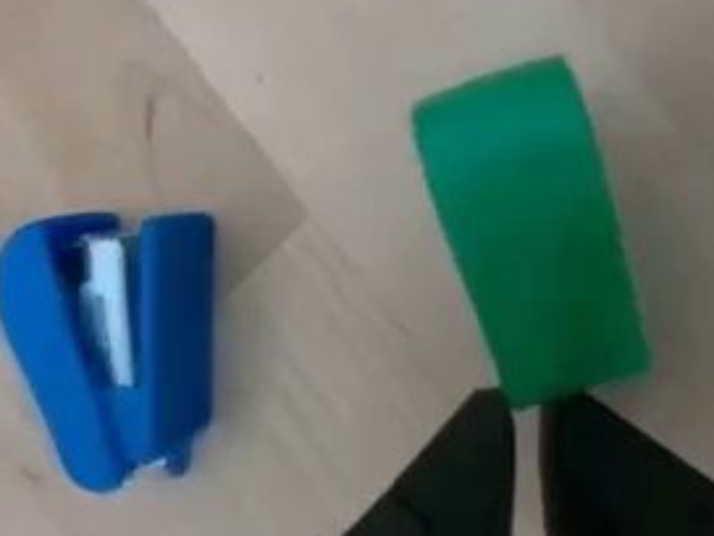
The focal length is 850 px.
> Next: depth of the small blue stapler at (108,350) minus depth of the spot at (618,516).
5.3 cm.
> Next: depth of the spot at (145,461) minus depth of the spot at (581,237).
3.4 cm.
> Which of the spot at (59,85) and the spot at (647,1) is the camera farther from?
The spot at (59,85).
> Next, the distance between the spot at (145,461) and the small blue stapler at (108,350).
1.6 cm.
